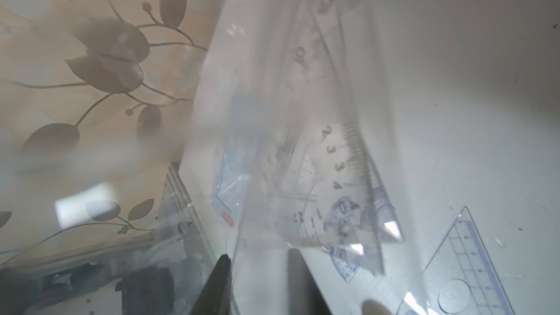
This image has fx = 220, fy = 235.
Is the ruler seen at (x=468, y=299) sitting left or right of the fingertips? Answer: right
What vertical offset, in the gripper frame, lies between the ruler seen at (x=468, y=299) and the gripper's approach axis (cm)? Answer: 7.1cm down
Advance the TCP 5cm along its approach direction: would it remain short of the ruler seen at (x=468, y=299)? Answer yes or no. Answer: no
